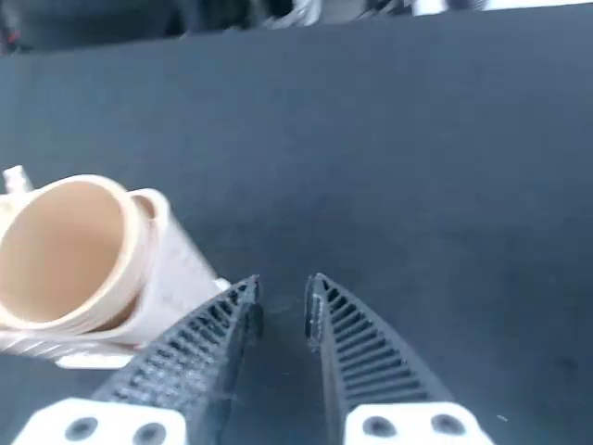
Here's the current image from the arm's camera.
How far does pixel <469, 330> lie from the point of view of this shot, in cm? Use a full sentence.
Pixel <469, 330> lies at roughly 31.1 cm from the camera.
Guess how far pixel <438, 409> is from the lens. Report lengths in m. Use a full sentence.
Relative to the camera, pixel <438, 409> sits at a depth of 0.077 m.
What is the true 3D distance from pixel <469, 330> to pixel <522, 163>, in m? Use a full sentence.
The 3D distance between pixel <469, 330> and pixel <522, 163> comes to 0.150 m.
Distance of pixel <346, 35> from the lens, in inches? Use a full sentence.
Measured from the camera, pixel <346, 35> is 17.3 in away.
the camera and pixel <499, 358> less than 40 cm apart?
Yep.
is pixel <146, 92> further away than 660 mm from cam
Nope.
